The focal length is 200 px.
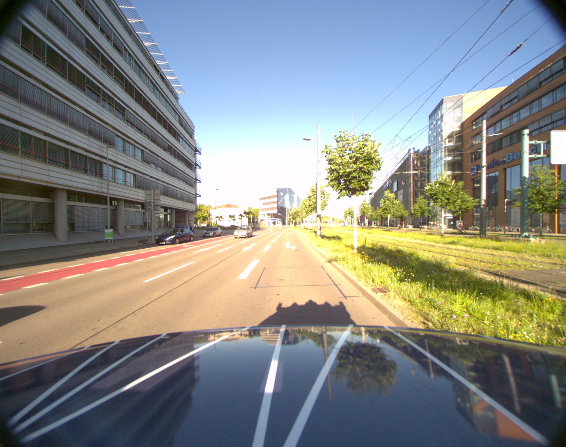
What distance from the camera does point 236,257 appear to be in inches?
411

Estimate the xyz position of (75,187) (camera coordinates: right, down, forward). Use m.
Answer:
(-15.78, -2.87, 15.07)

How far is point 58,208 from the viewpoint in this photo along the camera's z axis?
1453 cm

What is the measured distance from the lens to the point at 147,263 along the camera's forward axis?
9606mm

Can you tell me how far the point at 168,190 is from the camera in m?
29.7

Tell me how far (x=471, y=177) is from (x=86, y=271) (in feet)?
189

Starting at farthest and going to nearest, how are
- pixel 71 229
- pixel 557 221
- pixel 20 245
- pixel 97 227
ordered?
pixel 557 221 → pixel 97 227 → pixel 71 229 → pixel 20 245

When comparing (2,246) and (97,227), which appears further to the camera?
(97,227)

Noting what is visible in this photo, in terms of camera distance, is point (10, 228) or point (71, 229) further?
point (71, 229)

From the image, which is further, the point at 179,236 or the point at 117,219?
the point at 117,219

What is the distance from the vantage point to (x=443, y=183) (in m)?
19.3

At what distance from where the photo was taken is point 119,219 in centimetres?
2054

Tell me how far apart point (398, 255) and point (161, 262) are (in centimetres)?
1129

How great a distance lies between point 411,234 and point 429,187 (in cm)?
583

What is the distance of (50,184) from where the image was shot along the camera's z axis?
532 inches

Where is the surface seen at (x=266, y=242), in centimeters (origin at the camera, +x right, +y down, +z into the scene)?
(-158, 150, 1810)

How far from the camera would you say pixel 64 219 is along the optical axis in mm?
14742

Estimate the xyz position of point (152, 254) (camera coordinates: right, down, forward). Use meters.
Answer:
(-8.49, 1.83, 12.80)

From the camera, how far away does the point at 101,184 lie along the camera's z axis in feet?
57.4

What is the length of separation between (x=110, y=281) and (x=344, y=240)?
1461 centimetres

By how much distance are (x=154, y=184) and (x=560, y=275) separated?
3311 centimetres

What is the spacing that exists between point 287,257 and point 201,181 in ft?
139

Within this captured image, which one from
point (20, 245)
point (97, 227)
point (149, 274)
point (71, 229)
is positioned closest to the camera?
point (149, 274)
